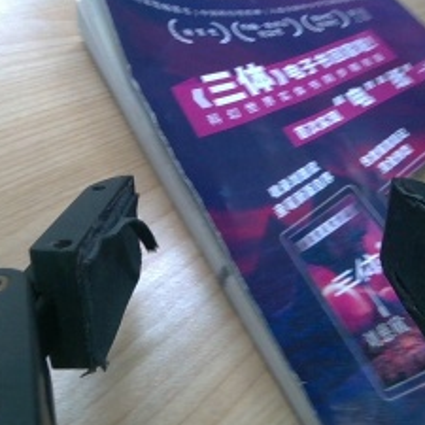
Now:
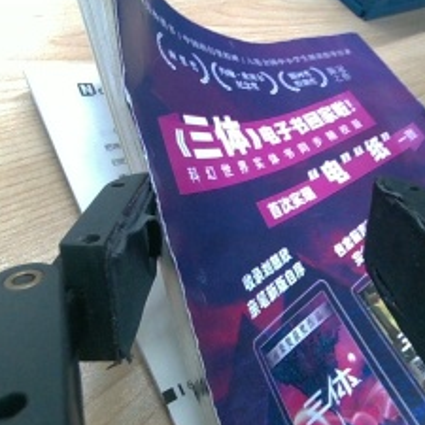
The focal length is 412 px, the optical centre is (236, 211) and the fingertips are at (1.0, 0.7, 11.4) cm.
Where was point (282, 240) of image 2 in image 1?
[309, 156]
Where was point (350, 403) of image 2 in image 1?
[379, 280]
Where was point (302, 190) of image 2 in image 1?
[328, 114]
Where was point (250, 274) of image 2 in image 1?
[277, 185]
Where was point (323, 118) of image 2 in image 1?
[347, 52]
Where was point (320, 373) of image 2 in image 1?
[348, 257]
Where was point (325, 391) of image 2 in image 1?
[354, 271]
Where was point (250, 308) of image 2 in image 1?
[277, 210]
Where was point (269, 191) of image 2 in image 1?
[295, 117]
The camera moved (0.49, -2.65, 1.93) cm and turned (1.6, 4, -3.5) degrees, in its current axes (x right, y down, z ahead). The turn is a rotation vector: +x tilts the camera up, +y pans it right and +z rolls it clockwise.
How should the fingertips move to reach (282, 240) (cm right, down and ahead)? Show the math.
Same point in image 1: (309, 156)
Lens distortion: small
With the camera's turn undone = (309, 156) rotated by (-1.6, -4, 3.5) degrees = (282, 172)
Parallax in y = 172 - 240 = -68 px
Pixels from centre = 172 - 211 = -39 px
Depth = (focal length · move down - pixels from centre · move ahead) / parallax = (412 · (-2.65) - (-39) · 1.93) / (-68) = (-1091.8 - (-75.27)) / (-68) = -1016.53 / (-68) = 14.9 cm
Right of the camera = (x - centre x) · depth / focal length = (282 - 236) · 14.9 / 412 = 1.7 cm
Down from the camera = (y - centre y) · depth / focal length = (240 - 211) · 14.9 / 412 = 1.0 cm
Offset = (right, down, depth) - fingertips = (1.7, 1.0, 14.9) - (1.0, 0.7, 11.4) = (0.7, 0.3, 3.5) cm
Would closing now pinch that exact spot? no
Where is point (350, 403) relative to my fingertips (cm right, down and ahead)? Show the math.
Same point in image 1: (379, 280)
Lens distortion: small
With the camera's turn undone = (379, 280) rotated by (-1.6, -4, 3.5) degrees = (343, 298)
Parallax in y = 298 - 403 = -105 px
Pixels from centre = 298 - 211 = 87 px
Depth = (focal length · move down - pixels from centre · move ahead) / parallax = (412 · (-2.65) - 87 · 1.93) / (-105) = (-1091.8 - 167.91) / (-105) = -1259.71 / (-105) = 12.0 cm
Right of the camera = (x - centre x) · depth / focal length = (350 - 236) · 12.0 / 412 = 3.3 cm
Down from the camera = (y - centre y) · depth / focal length = (403 - 211) · 12.0 / 412 = 5.6 cm
Offset = (right, down, depth) - fingertips = (3.3, 5.6, 12.0) - (1.0, 0.7, 11.4) = (2.3, 4.9, 0.6) cm
Would closing now pinch that exact spot? no
